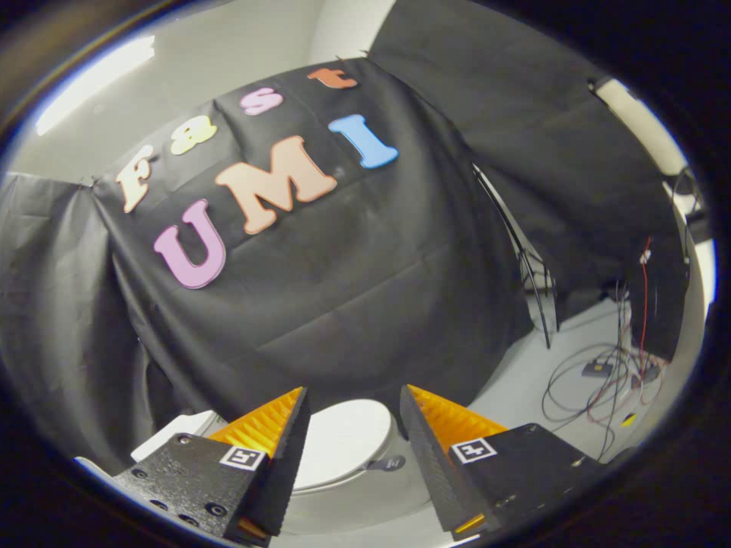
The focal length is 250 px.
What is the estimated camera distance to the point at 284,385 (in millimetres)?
697

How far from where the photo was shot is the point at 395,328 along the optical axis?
0.757 m

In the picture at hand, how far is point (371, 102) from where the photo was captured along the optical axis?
776 mm

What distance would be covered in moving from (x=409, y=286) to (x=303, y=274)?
0.331 metres

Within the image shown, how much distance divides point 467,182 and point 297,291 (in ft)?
2.602

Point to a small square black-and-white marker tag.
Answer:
(242, 457)

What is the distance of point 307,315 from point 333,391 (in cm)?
31.0

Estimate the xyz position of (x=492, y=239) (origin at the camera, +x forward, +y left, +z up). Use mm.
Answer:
(893, -515, 163)

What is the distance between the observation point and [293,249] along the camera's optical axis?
28.70 inches

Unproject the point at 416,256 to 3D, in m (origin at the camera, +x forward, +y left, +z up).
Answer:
(0.774, -0.162, 0.066)

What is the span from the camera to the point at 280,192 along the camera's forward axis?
2.401 feet

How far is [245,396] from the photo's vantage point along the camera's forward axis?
2.183 feet

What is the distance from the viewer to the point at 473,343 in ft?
2.688

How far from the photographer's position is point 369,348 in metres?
0.742

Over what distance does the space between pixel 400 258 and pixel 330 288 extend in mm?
244
